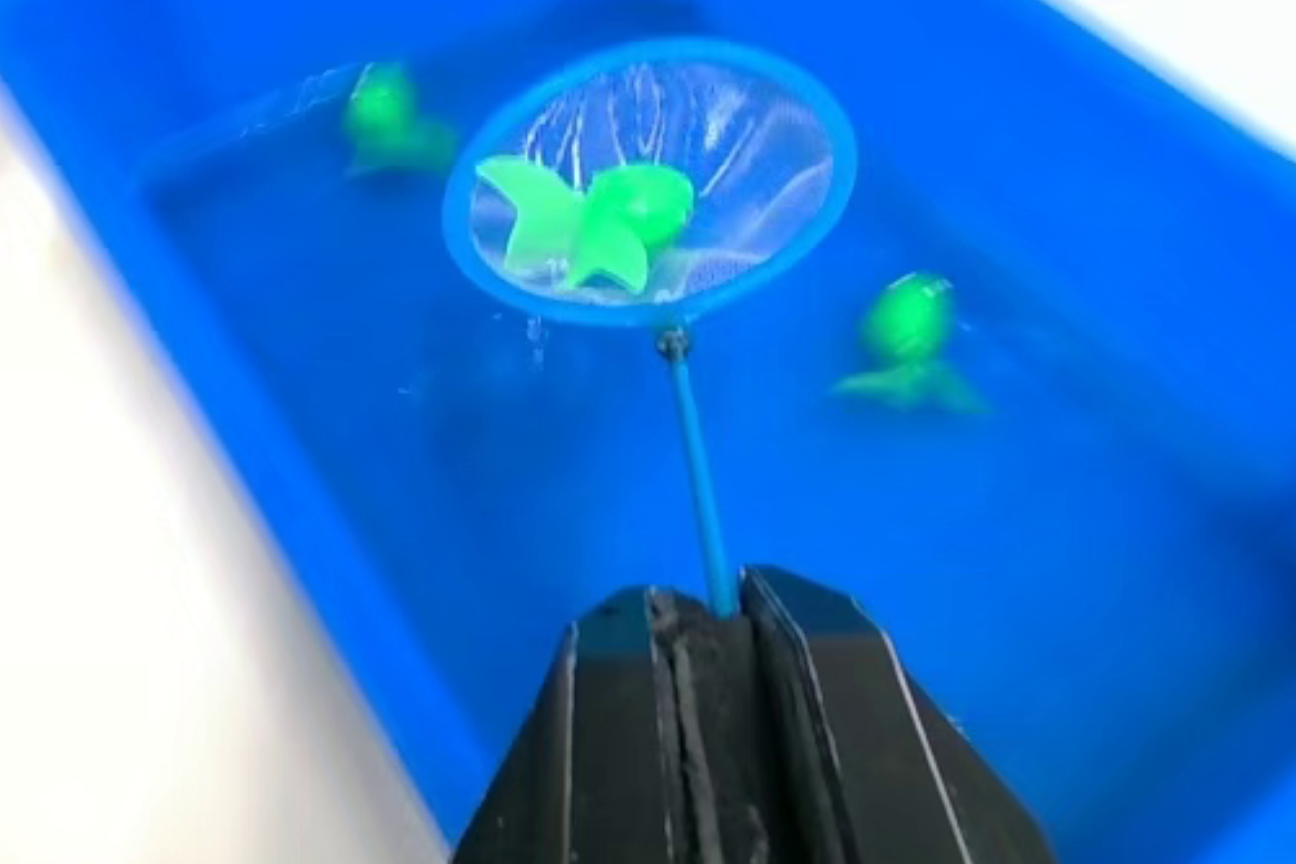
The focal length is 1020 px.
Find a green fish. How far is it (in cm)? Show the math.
Pixel: (909, 324)
Edge pixels: (908, 407), (914, 273)
Span in the image = √((914 - 908)² + (407 - 273)²) = 134 px
Physical span ≈ 3.1 cm
Distance = focal length · physical span / span in the image = 1020 · 3.1 / 134 = 23.6 cm
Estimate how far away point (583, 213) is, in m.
0.188
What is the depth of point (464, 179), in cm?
19.1
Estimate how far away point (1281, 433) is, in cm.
20.7
